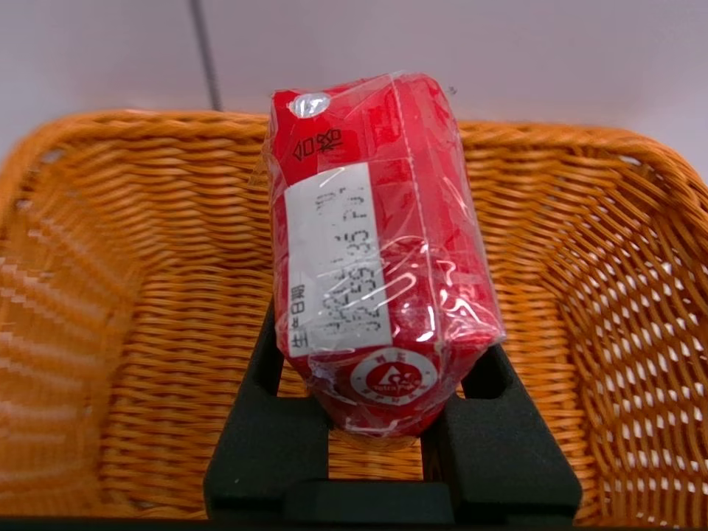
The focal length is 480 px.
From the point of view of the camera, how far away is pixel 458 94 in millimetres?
220

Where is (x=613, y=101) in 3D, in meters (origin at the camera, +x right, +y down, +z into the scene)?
(0.118, -0.075, 0.225)

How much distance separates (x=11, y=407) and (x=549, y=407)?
0.24 meters

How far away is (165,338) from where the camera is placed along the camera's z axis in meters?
0.25

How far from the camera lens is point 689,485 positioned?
0.19 m

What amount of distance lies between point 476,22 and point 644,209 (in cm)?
11.6

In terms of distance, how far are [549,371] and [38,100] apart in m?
0.28

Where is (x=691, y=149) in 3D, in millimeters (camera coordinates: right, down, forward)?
(170, -59, 252)

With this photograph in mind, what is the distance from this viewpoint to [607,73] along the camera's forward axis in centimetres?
21.3

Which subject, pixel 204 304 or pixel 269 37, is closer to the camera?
pixel 269 37

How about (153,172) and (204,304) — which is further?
(204,304)

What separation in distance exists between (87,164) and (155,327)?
3.51 inches

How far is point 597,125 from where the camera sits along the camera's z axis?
23.6cm

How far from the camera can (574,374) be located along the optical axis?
0.26 metres

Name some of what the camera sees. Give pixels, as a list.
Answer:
- red carton (377, 250)

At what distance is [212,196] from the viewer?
0.24 metres

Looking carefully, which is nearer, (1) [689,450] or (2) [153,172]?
(1) [689,450]

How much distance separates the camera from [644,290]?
8.88 inches
